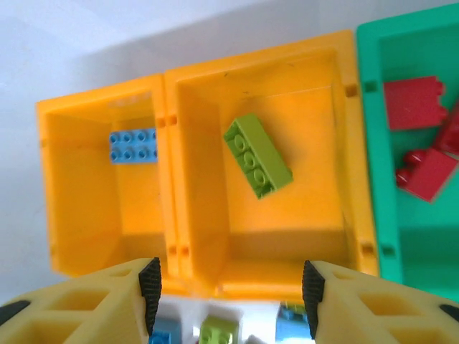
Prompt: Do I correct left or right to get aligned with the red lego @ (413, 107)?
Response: right

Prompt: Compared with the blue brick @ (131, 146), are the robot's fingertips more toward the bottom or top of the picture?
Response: bottom

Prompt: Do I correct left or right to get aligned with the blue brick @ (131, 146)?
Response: left

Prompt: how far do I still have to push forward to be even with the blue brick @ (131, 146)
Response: 0.182 meters

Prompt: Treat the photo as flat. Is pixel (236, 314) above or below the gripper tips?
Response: below

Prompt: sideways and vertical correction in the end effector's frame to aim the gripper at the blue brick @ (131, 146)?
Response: left: 0.096 meters; down: 0.027 meters

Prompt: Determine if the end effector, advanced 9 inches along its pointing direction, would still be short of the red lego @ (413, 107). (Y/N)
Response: N

